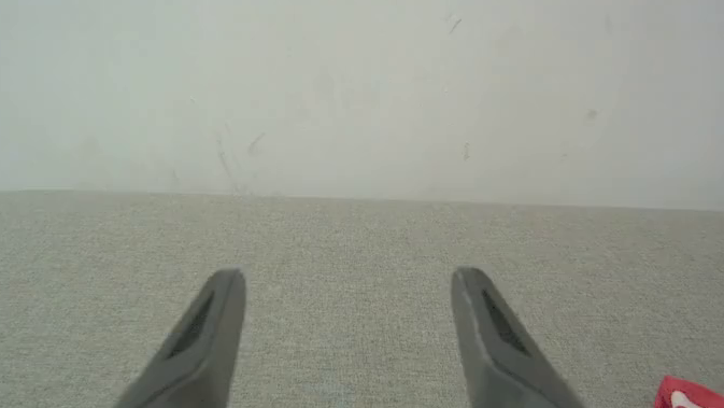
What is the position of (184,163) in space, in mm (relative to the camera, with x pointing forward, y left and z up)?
(584, 195, 45)

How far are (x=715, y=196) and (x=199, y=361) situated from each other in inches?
26.20

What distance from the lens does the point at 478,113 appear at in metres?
0.547

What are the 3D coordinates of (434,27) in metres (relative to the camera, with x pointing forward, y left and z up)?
(0.502, -0.067, 0.167)

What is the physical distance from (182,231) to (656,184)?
50.2 centimetres

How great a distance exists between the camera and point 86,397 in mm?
234

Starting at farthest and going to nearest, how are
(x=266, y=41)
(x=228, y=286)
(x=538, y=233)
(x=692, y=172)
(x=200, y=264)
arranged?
1. (x=692, y=172)
2. (x=266, y=41)
3. (x=538, y=233)
4. (x=200, y=264)
5. (x=228, y=286)

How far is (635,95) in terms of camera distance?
534mm

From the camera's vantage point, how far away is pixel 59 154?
581 mm

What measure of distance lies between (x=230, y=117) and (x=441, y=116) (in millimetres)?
219

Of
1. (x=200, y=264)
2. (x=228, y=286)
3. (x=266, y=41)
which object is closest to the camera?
(x=228, y=286)

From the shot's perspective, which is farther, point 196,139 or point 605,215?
point 196,139

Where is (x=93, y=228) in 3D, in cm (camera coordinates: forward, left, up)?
(37.7, 19.1, -1.8)

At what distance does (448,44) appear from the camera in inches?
20.10

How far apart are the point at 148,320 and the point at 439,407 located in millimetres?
157

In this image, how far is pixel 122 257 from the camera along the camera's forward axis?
0.341m

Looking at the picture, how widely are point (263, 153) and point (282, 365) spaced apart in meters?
0.356

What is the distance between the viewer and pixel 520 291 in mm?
311

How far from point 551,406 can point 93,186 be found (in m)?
0.629

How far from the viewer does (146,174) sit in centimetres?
59.4

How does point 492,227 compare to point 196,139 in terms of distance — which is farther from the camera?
point 196,139

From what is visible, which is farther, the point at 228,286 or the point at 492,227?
the point at 492,227

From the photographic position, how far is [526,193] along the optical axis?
0.593 metres
